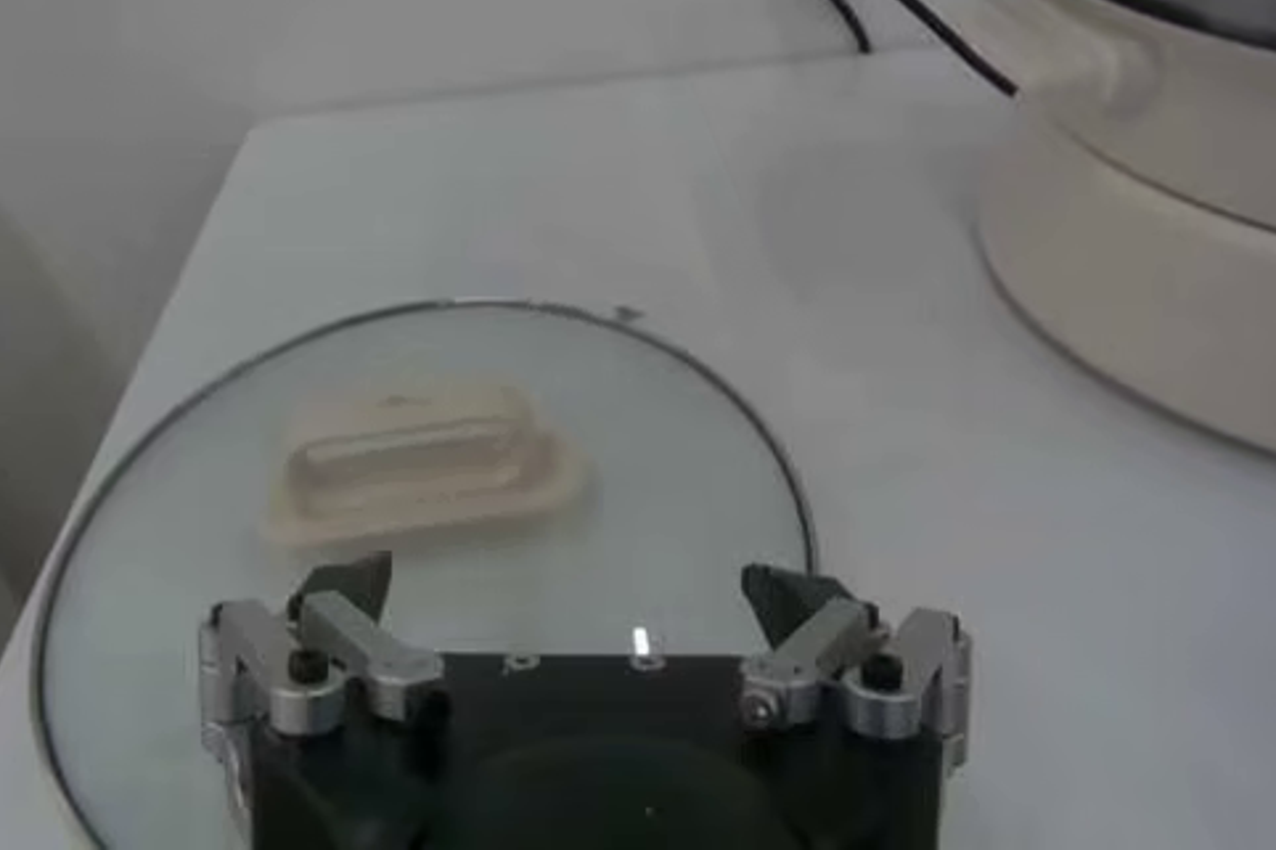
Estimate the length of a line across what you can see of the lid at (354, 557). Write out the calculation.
Real span ≈ 28.1 cm
Opposite edges: (35, 676), (750, 410)
Span in pixels = √((750 - 35)² + (676 - 410)²) = 763 px
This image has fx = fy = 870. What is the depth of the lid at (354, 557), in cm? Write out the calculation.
Depth = focal length × real span / span in pixels = 870 × 28.1 / 763 = 32.0 cm
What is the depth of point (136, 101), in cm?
61.0
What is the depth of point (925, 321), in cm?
40.2
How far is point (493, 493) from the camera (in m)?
0.302
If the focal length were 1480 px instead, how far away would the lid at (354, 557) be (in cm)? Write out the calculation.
Depth = focal length × real span / span in pixels = 1480 × 28.1 / 763 = 54.5 cm
